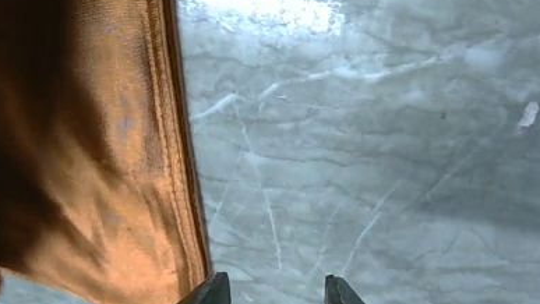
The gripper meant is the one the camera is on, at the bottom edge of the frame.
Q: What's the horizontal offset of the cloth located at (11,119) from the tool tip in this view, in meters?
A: left 0.097
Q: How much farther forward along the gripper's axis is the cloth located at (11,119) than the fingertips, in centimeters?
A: 7.2
